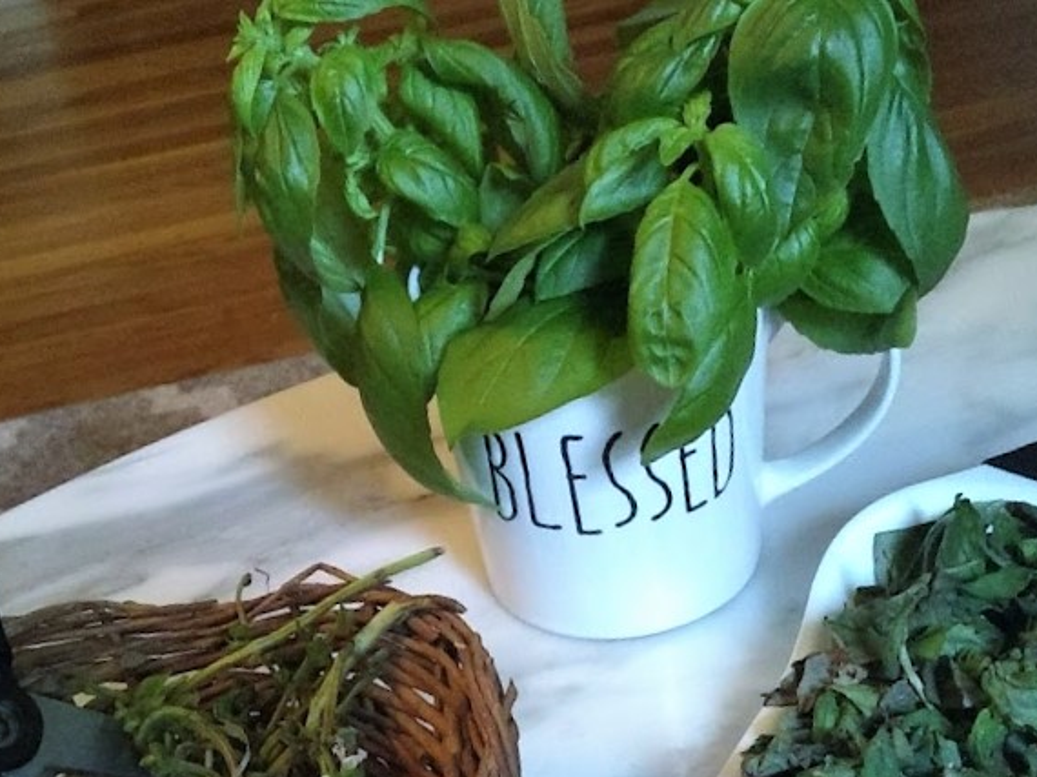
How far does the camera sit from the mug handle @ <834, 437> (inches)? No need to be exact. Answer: ~32 in.
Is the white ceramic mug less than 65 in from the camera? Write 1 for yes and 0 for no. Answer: 1
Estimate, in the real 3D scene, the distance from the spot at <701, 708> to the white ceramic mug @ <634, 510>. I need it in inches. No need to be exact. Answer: ~3 in.
